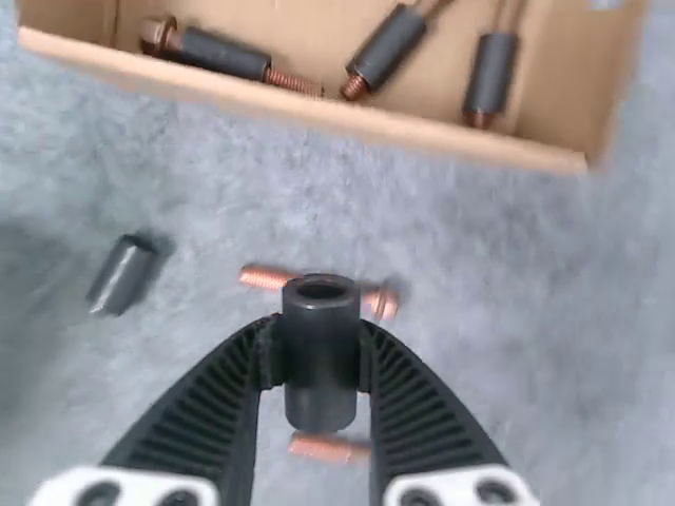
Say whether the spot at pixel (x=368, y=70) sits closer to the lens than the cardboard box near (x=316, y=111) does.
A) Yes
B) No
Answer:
B
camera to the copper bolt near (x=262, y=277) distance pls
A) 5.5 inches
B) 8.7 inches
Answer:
B
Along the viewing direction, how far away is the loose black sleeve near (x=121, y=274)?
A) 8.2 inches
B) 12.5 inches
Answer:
A
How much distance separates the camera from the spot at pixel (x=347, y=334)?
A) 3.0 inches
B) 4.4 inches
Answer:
B
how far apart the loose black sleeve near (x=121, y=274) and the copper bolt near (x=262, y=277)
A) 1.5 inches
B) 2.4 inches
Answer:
B
